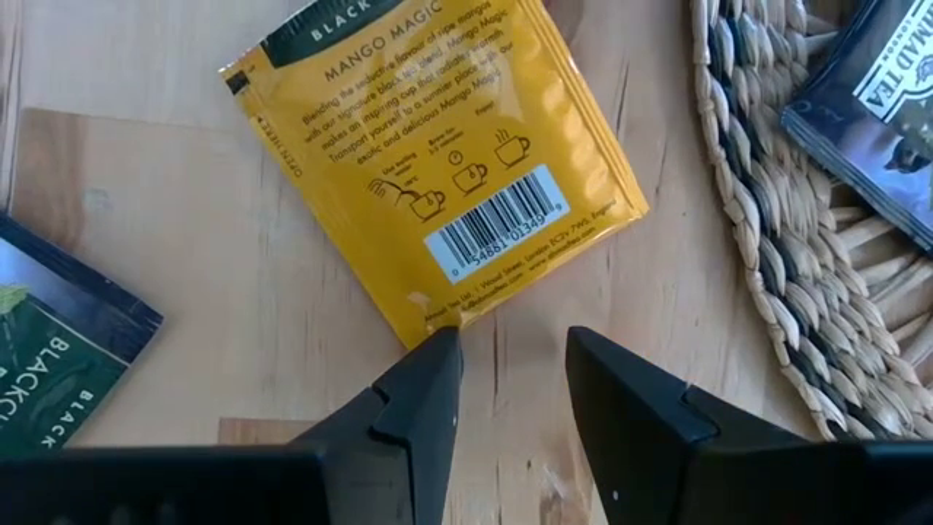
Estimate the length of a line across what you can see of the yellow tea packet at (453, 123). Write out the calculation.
Actual size ≈ 6.0 cm
Edges: (312, 211), (569, 52)
Size in the image = √((569 - 312)² + (211 - 52)²) = 302 px
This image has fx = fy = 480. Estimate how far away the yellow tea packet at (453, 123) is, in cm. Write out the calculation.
Depth = focal length × actual size / size in the image = 480 × 6.0 / 302 = 9.5 cm
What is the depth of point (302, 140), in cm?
9.2
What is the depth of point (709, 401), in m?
0.070
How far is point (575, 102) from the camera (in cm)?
9.3
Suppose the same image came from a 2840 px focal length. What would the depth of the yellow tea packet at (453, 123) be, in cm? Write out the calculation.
Depth = focal length × actual size / size in the image = 2840 × 6.0 / 302 = 56.4 cm
